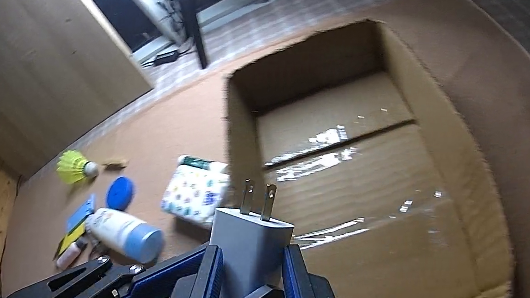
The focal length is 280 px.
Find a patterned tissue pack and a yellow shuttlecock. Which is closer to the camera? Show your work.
Patterned tissue pack: at (197, 195), depth ≈ 27.1 cm
Yellow shuttlecock: at (73, 165), depth ≈ 42.6 cm
Depths: 27.1 < 42.6
Closer: patterned tissue pack
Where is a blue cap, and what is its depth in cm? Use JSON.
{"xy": [120, 192], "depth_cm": 36.1}
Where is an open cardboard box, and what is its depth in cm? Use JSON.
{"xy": [479, 156], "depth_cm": 13.6}
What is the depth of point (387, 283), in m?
0.18
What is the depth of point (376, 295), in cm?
18.3
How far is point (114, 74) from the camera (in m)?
0.45
